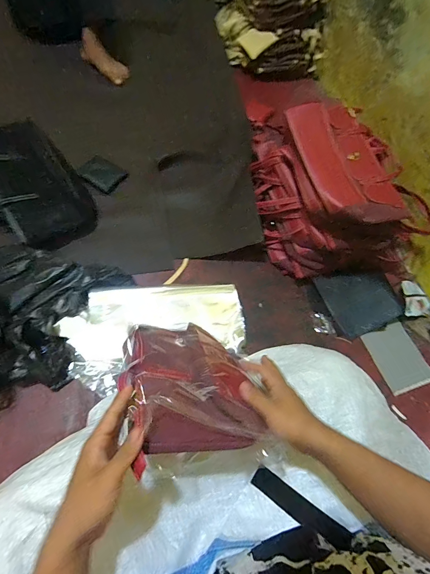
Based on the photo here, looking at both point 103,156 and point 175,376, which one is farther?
point 103,156

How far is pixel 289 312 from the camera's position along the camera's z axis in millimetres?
828

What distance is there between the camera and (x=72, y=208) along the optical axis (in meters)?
0.888

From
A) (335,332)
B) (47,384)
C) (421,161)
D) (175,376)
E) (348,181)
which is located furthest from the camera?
(421,161)

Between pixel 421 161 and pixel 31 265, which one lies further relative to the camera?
pixel 421 161

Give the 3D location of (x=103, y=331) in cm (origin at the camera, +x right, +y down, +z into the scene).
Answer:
(-25.5, 10.2, 71.1)

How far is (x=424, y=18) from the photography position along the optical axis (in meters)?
0.873

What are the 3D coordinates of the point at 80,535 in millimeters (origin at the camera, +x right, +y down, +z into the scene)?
(-127, 235, 295)

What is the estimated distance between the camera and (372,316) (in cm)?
83.0

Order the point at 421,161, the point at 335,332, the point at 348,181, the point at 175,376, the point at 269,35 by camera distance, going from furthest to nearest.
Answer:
the point at 269,35 → the point at 421,161 → the point at 335,332 → the point at 348,181 → the point at 175,376

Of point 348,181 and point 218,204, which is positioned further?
point 218,204

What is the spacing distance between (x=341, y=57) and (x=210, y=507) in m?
1.612

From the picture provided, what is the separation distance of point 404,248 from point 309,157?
434 millimetres

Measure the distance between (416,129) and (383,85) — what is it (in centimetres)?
28.6

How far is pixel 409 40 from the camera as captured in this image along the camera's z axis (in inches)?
37.10

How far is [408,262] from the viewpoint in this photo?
933 millimetres

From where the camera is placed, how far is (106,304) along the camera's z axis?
0.744 metres

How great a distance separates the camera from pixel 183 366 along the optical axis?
1.627 ft

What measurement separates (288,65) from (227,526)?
1697 millimetres

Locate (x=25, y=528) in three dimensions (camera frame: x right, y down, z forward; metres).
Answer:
(-0.229, 0.293, 0.378)

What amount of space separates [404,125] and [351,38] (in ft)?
1.693

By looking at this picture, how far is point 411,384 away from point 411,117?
0.769m

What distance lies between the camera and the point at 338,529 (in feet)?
1.431
